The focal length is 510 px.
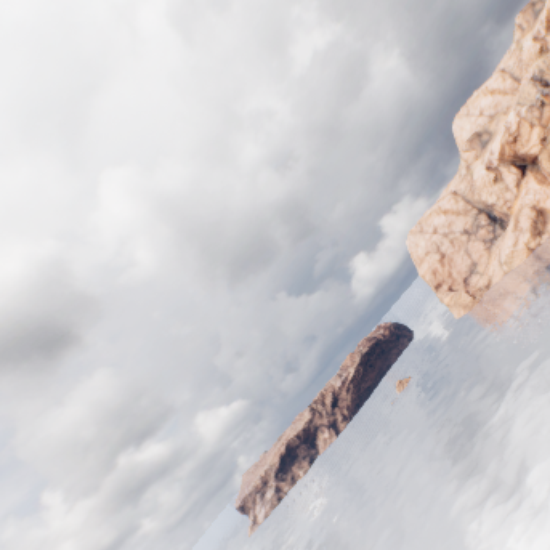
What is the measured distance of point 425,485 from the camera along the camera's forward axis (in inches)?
2812

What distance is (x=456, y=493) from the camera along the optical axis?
60163 millimetres

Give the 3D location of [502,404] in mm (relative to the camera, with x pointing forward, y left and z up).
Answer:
(68041, -33117, -18777)

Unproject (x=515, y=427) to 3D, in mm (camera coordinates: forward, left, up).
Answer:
(59139, -30724, -19355)

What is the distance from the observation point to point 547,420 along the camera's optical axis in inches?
2092

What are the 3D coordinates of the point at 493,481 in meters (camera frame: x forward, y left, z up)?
(53.87, -25.54, -24.20)

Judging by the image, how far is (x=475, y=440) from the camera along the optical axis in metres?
67.3

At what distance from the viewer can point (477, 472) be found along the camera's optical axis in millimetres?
59289

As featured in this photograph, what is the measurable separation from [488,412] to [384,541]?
2473 cm

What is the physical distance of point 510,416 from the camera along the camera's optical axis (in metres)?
62.8

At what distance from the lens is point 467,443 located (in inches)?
2718

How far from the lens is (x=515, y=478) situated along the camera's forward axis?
49968 mm

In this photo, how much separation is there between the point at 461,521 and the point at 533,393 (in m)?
20.1

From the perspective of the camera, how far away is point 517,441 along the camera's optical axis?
55953mm
